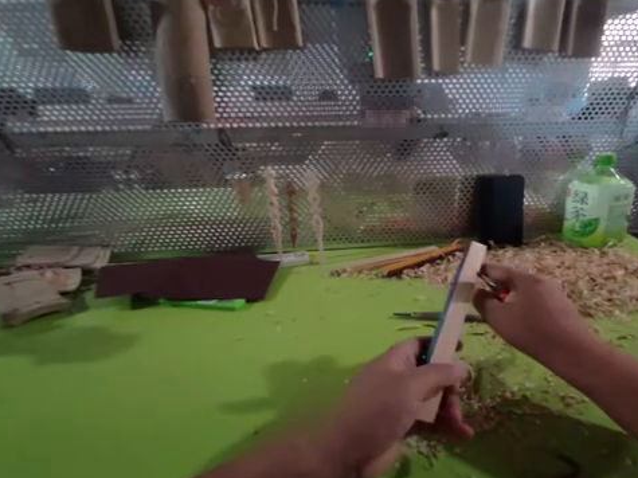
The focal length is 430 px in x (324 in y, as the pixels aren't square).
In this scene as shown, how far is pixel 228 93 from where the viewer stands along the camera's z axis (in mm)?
7462

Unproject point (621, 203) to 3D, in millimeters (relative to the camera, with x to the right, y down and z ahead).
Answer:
(489, -78, 618)

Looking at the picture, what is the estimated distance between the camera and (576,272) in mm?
564

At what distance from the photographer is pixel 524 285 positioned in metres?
0.332

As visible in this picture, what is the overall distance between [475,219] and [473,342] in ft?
1.190

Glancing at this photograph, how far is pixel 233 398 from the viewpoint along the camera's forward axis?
16.30 inches

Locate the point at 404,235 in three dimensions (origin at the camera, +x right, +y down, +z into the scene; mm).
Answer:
(161, -9, 791)

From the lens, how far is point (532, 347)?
1.028ft

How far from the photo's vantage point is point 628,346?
1.320 ft

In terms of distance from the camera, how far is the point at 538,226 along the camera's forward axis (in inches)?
31.14

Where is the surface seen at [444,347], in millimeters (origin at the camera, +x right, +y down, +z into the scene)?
(98, 113, 321)

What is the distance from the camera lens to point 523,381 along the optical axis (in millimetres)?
375

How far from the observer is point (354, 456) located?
249mm

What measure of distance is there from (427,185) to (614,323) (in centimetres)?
43.3
